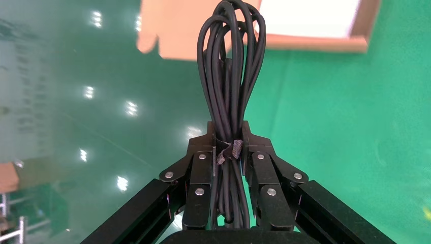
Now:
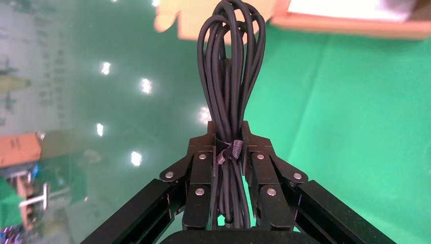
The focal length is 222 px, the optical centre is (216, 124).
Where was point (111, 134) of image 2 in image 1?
[95, 159]
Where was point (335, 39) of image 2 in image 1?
[295, 55]
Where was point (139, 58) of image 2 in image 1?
[121, 82]
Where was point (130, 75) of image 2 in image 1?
[113, 99]
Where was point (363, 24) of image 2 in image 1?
[315, 41]
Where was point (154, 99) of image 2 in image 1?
[140, 122]
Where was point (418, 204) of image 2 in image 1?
[380, 194]
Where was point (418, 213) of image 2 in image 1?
[381, 203]
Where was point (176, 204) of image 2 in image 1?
on the gripper
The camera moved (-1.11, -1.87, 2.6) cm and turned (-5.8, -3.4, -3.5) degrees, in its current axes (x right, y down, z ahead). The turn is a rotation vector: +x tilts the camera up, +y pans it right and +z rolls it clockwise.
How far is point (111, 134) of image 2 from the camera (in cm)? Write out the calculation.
Match in image 1: (95, 159)
Lens distortion: small
With the camera's turn undone = (95, 159) rotated by (5.8, 3.4, 3.5) degrees = (111, 129)
Shift in y = 129 - 134 = -5 px, too small to triangulate
Depth ≈ 69.0 cm
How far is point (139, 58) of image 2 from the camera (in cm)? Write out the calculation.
Match in image 1: (121, 82)
Lens distortion: small
With the camera's turn undone = (121, 82) rotated by (5.8, 3.4, 3.5) degrees = (137, 54)
Shift in y = 54 - 58 = -4 px, too small to triangulate
Depth ≈ 55.0 cm
